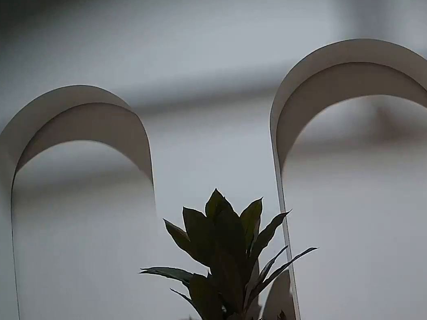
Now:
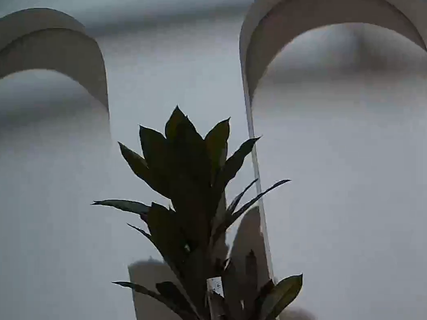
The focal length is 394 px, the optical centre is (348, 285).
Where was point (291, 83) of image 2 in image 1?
[318, 154]
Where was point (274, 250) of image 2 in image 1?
[302, 309]
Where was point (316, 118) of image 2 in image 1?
[341, 185]
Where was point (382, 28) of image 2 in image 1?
[400, 99]
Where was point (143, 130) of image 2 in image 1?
[186, 210]
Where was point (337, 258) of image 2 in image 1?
[362, 314]
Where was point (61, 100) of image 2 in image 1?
[108, 170]
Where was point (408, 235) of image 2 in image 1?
out of view
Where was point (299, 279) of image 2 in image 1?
out of view
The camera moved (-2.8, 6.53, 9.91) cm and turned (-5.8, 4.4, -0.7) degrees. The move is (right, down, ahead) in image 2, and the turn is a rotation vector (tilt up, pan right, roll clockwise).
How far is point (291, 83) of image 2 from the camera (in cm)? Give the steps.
Same point in image 1: (318, 154)
Lens distortion: too large to triangulate
Depth by eye: about 156.7 cm
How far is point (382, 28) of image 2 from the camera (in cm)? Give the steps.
Same point in image 1: (400, 99)
Lens distortion: too large to triangulate
Depth by eye: about 159.8 cm
